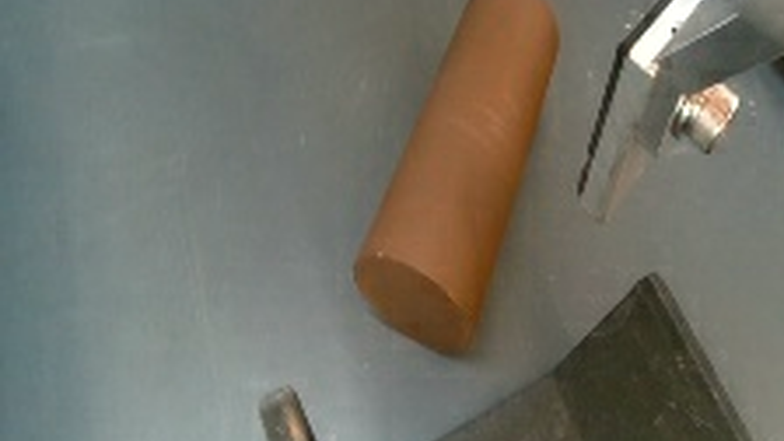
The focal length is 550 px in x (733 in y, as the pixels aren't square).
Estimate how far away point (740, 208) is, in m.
0.211
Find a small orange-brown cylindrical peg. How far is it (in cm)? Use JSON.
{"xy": [425, 264], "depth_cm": 15.4}
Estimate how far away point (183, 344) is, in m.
0.183
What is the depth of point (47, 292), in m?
0.191
